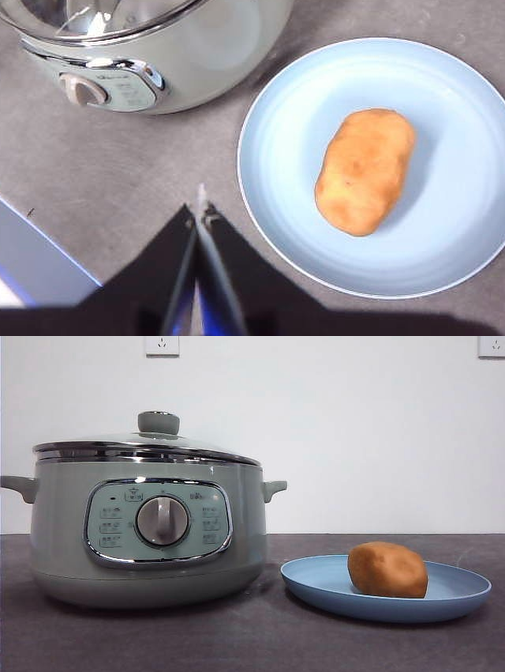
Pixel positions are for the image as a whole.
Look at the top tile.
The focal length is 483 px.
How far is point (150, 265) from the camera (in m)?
0.09
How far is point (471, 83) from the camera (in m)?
0.36
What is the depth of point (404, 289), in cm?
33.0
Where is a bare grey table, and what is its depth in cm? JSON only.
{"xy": [115, 176], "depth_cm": 43.9}
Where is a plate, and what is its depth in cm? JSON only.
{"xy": [276, 133], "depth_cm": 40.2}
